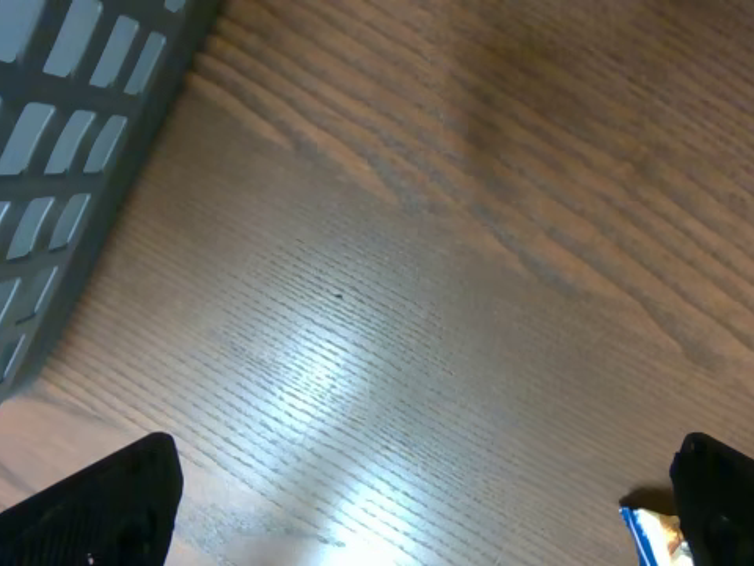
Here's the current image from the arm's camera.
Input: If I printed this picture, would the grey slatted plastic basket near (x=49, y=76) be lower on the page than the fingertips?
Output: no
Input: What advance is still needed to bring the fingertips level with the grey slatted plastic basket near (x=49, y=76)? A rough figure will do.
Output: 9 centimeters
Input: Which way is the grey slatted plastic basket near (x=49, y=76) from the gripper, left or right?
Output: left
